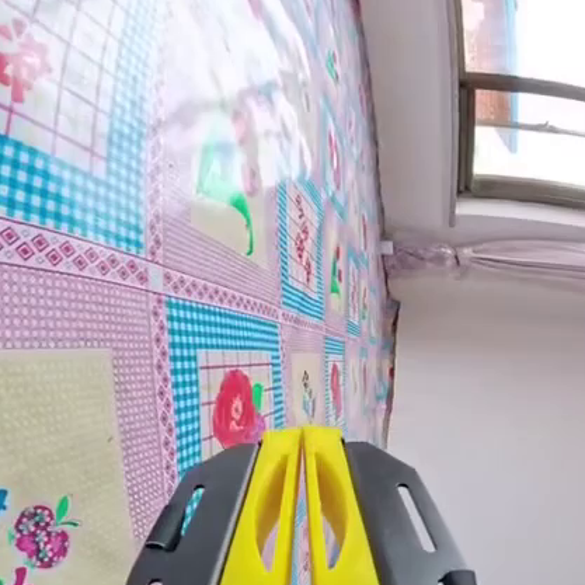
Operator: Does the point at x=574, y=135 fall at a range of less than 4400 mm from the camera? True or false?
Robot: True
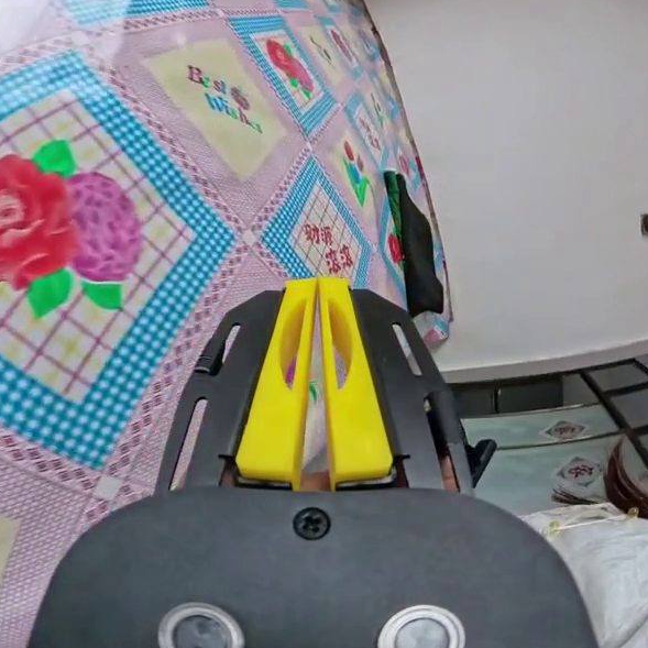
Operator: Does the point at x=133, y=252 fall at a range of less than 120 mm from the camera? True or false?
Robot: False
